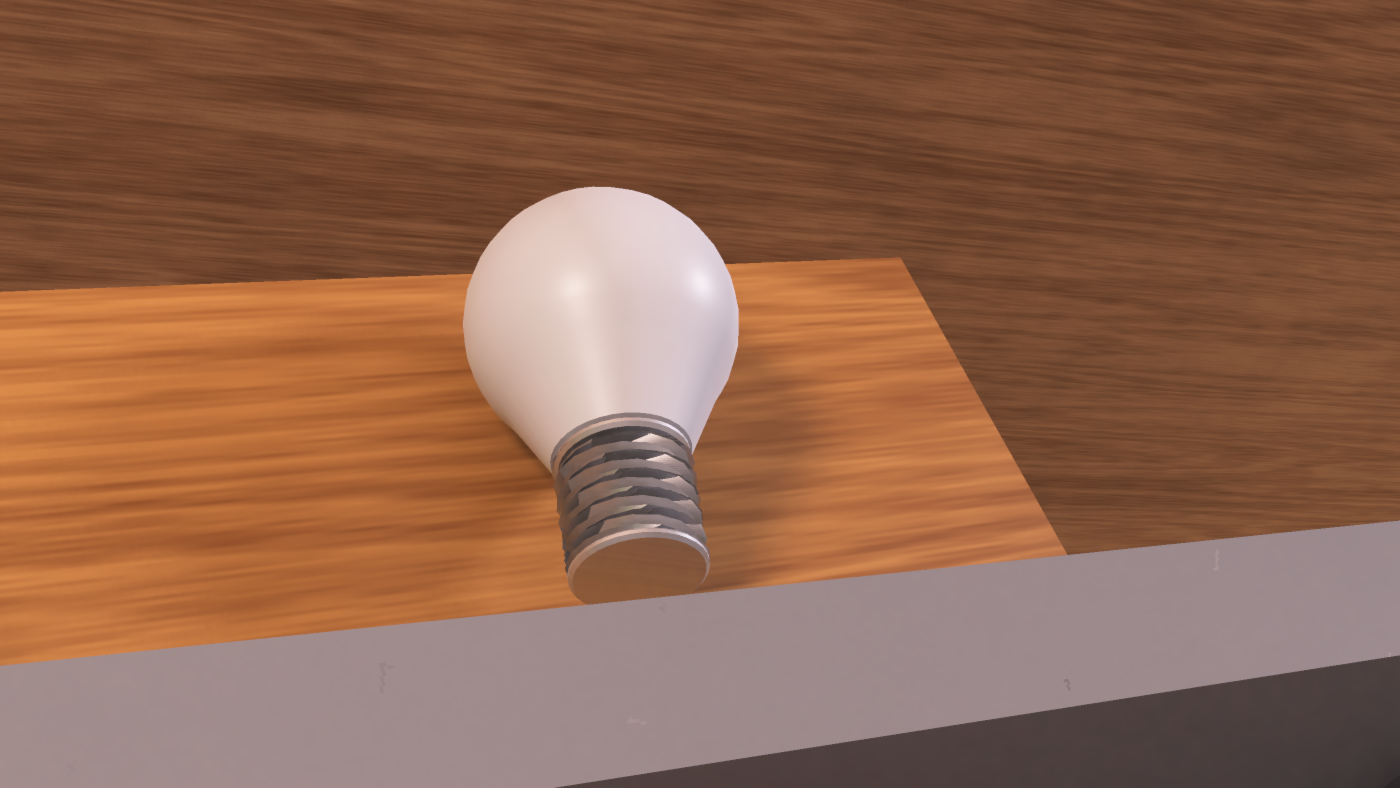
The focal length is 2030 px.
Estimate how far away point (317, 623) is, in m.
0.23
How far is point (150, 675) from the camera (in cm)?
13.2
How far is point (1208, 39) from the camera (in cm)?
69.3
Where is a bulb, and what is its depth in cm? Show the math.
Location: (609, 376)
Edges: (491, 406), (726, 381)
Apparent size = sqrt((726 - 491)**2 + (406 - 381)**2) = 236 px
Actual size ~ 2.9 cm
Depth = focal length * actual size / apparent size = 2030 * 2.9 / 236 = 24.9 cm
